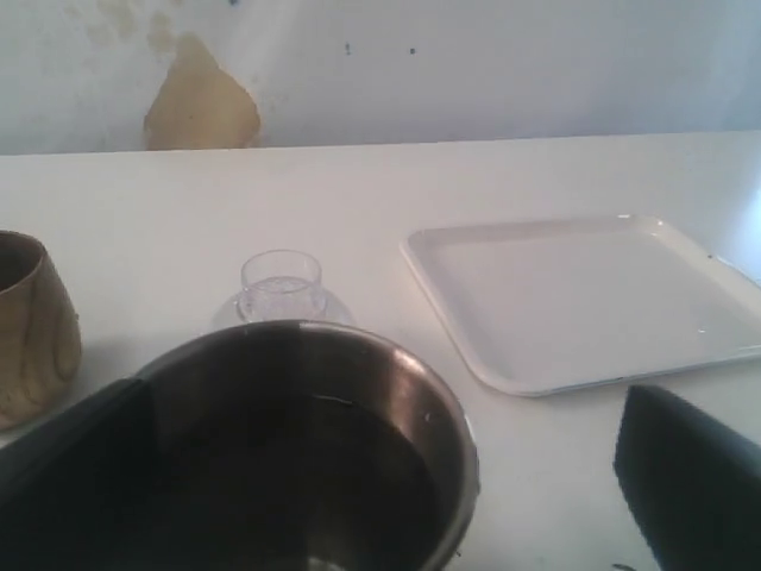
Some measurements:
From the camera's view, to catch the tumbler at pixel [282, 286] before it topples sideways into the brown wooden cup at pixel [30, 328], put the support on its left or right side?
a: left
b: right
a
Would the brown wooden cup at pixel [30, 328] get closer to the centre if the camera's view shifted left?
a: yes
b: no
a
